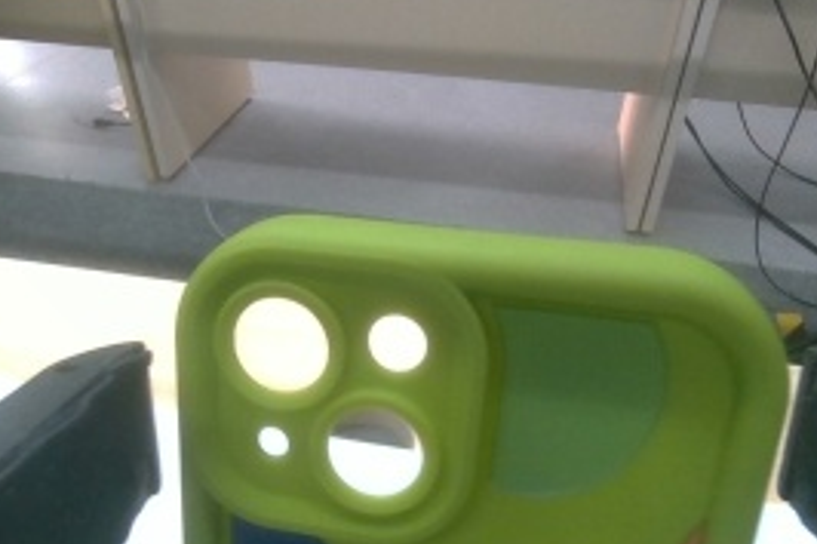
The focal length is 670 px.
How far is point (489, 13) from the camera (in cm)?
129.5
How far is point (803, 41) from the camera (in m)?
1.201
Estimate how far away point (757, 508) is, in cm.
8.4
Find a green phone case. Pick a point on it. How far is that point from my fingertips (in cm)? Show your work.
Where the fingertips would meet: pixel (458, 362), depth ~ 11.2 cm
Green phone case: pixel (477, 474), depth ~ 8.8 cm
Forward = object depth - fingertip depth = 8.8 - 11.2 = -2.4 cm
Right of the fingertips ~ 0.1 cm
Down from the fingertips ~ 1.3 cm
Straight-line distance = sqrt(forward**2 + right**2 + down**2) = sqrt((-2.4)**2 + 0.1**2 + 1.3**2) = 2.7 cm
